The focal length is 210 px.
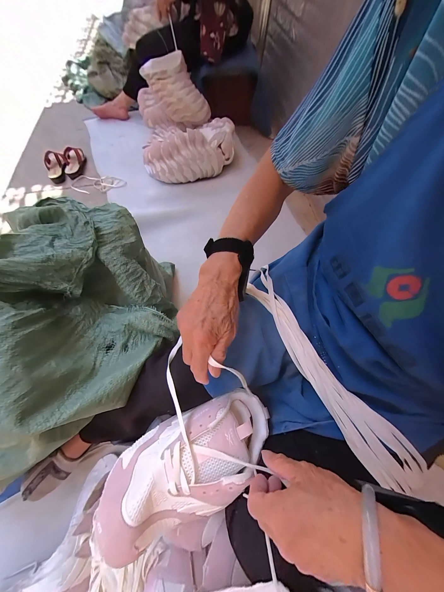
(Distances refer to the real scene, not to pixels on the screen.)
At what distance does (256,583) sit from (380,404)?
24.6cm

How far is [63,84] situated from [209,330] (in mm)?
2735

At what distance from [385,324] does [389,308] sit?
2.0 cm

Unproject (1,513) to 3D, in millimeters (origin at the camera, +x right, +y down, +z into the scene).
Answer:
(-558, 551, 538)

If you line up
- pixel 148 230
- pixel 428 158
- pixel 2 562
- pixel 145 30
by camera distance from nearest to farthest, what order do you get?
pixel 428 158 < pixel 2 562 < pixel 148 230 < pixel 145 30

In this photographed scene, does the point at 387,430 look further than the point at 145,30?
No

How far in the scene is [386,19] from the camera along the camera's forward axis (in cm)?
16.2

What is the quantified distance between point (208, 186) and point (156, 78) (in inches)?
22.85

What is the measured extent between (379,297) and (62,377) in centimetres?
44.4

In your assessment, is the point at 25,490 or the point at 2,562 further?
the point at 2,562

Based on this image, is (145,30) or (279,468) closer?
(279,468)

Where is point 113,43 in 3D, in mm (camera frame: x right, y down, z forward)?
(-827, -1922, 1616)

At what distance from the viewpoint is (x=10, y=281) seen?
37.4 cm

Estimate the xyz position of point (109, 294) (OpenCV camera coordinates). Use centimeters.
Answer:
(-27.6, -0.3, 52.2)

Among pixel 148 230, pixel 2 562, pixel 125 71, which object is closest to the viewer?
pixel 2 562

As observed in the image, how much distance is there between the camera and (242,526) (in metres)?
0.264

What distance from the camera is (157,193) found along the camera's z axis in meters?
1.058

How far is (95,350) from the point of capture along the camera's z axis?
41.8 cm

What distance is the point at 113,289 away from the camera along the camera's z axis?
53.0 cm

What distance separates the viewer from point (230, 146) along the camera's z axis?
42.56 inches

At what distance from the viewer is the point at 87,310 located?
1.518ft

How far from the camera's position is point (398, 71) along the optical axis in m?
0.169

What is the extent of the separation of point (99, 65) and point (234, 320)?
226.9 cm
